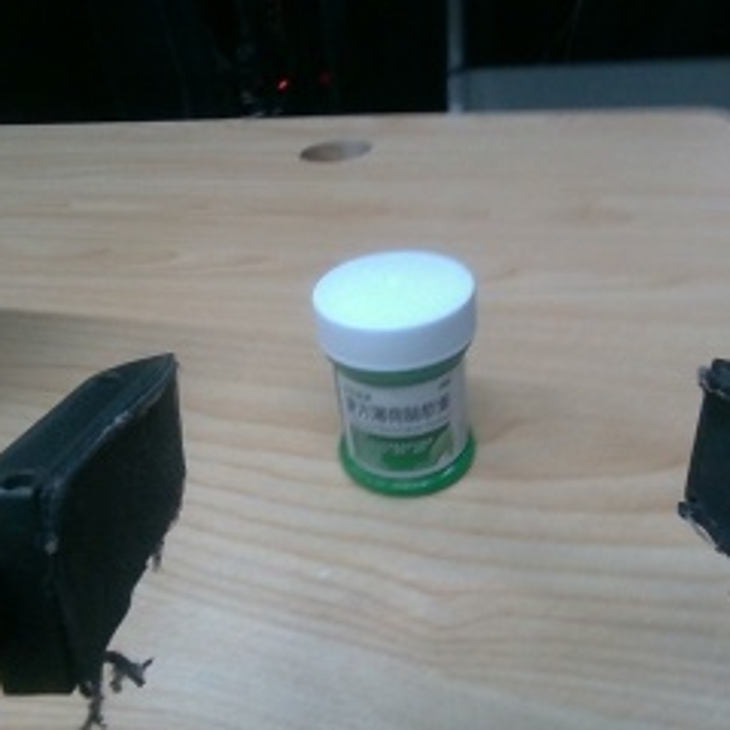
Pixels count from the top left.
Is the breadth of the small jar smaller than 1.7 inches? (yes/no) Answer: yes
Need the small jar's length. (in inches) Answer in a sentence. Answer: It comes to about 2.6 inches.
